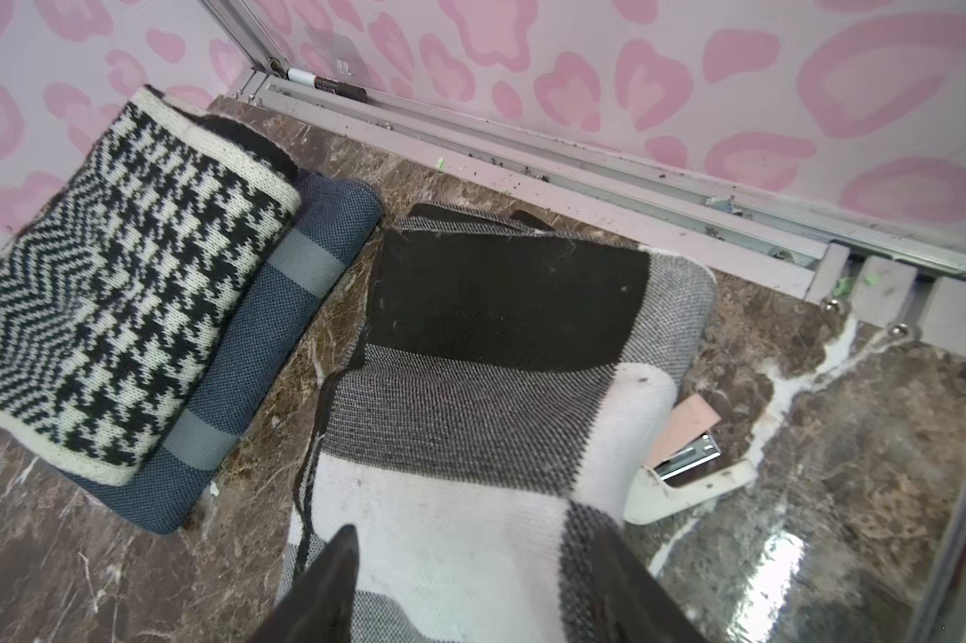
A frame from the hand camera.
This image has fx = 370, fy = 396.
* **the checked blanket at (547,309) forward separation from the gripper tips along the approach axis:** 7.5 cm.
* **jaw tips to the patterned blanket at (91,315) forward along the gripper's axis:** 16.7 cm.
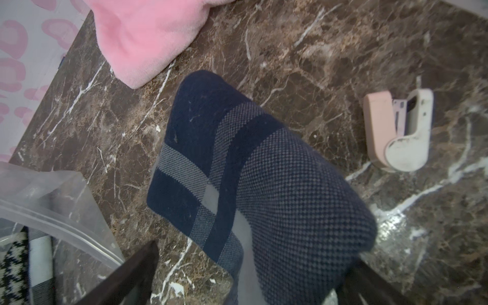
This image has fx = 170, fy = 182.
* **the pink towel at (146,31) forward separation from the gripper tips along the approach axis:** 20.8 cm.
